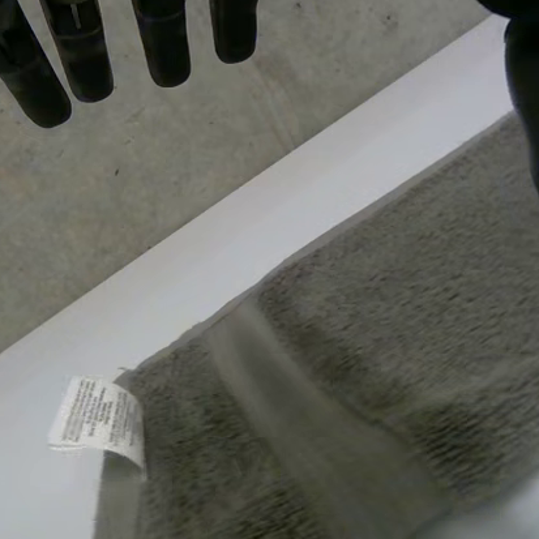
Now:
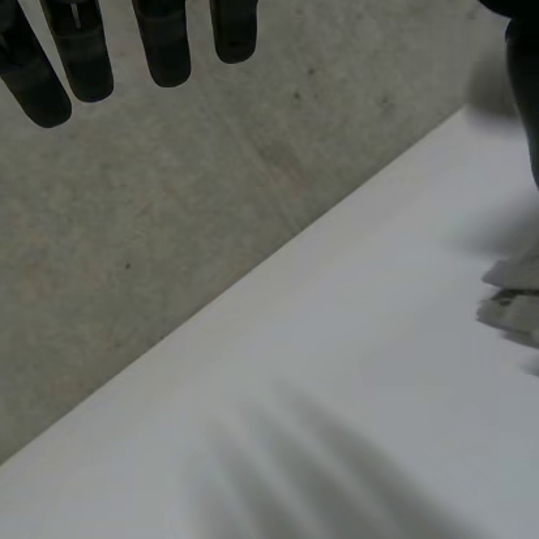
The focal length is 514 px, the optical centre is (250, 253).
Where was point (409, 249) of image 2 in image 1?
[404, 153]
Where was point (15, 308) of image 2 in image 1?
[0, 208]
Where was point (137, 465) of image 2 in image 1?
[122, 350]
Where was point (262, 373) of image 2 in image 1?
[250, 266]
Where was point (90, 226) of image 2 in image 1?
[79, 128]
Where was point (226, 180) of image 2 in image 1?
[221, 90]
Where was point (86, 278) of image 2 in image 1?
[74, 182]
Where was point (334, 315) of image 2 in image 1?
[325, 213]
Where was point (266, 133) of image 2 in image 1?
[265, 43]
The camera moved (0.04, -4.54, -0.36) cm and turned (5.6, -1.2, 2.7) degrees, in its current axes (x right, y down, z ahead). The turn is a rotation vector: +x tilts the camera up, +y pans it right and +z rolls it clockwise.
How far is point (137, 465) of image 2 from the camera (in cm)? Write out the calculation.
Match in image 1: (122, 350)
Lens distortion: small
With the camera's turn undone = (122, 350) rotated by (-5.6, 1.2, -2.7) degrees = (136, 408)
Shift in y = 408 - 465 = -57 px
Pixels from centre = 408 - 253 = 155 px
Depth = (focal length × move down - pixels from centre × move ahead) / shift = (514 × (-4.54) - 155 × (-0.36)) / (-57) = (-2333.56 - (-55.8)) / (-57) = -2277.76 / (-57) = 40.0 cm
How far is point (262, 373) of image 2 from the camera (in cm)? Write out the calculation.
Match in image 1: (250, 266)
Lens distortion: small
With the camera's turn undone = (250, 266) rotated by (-5.6, 1.2, -2.7) degrees = (263, 316)
Shift in y = 316 - 373 = -57 px
Pixels from centre = 316 - 253 = 63 px
Depth = (focal length × move down - pixels from centre × move ahead) / shift = (514 × (-4.54) - 63 × (-0.36)) / (-57) = (-2333.56 - (-22.68)) / (-57) = -2310.88 / (-57) = 40.5 cm
